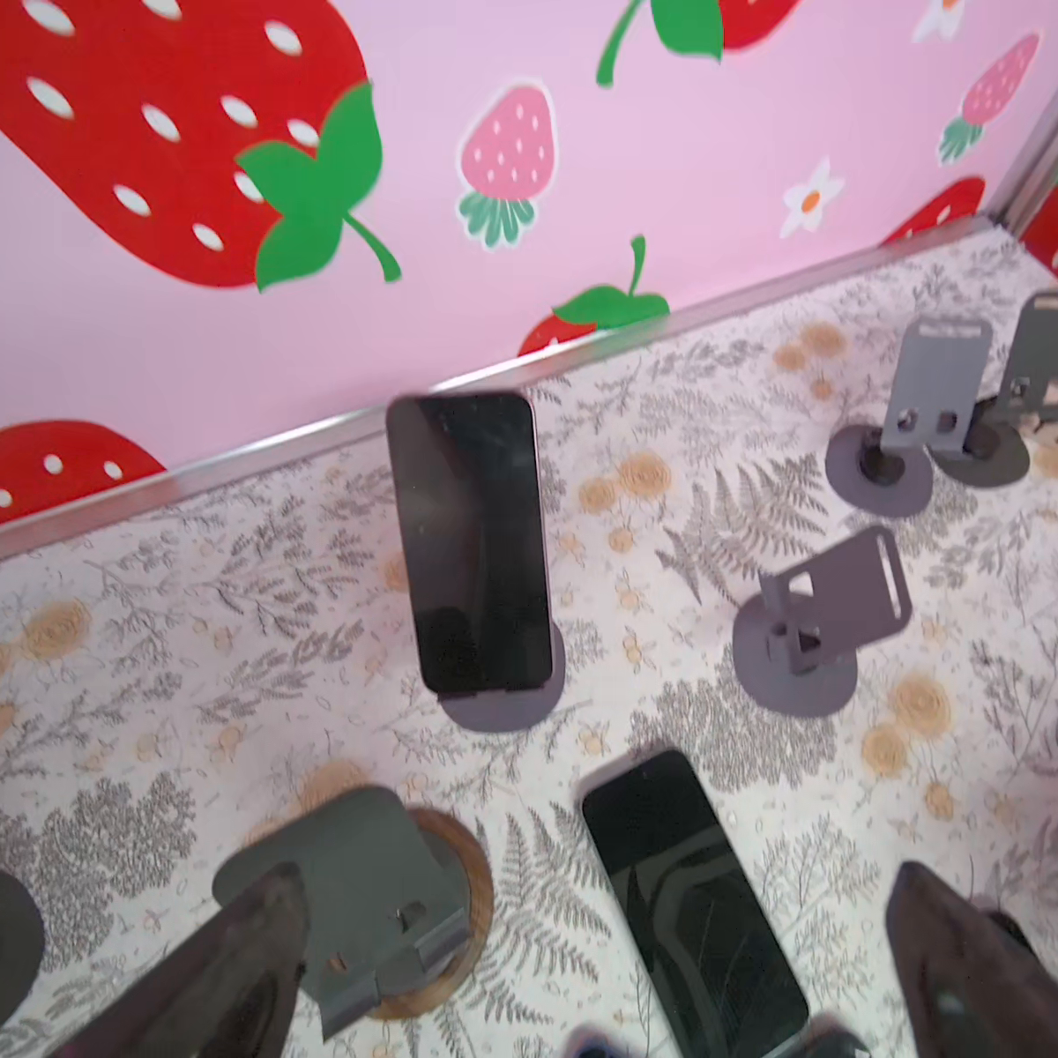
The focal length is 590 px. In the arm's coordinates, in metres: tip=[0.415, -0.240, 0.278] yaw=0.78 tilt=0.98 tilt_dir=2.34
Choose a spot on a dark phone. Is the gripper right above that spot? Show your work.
Dark phone: pixel (470, 540)
Going straight down, the gripper lands at: (584, 911)
Gap right in the picture ≈ -0.060 m
Gap up in the picture ≈ 0.150 m
Picture right, in the arm's axes = (cos(yaw), sin(yaw)) = (cos(0.78), sin(0.78)) = (0.711, 0.703)
Picture up, in the arm's axes = (-sin(yaw), cos(yaw)) = (-0.703, 0.711)
Move = gap right × picture right + gap up × picture up = -0.060 × (0.711, 0.703) + 0.150 × (-0.703, 0.711) = (-0.148, 0.064) m
Target = tip + move = (0.415, -0.240) + (-0.148, 0.064) = (0.267, -0.176) m
Distance to move = √((-0.148)² + 0.064²) = 0.161 m
Lined up (within 0.02 m)? 0.161 ≥ 0.02, so no
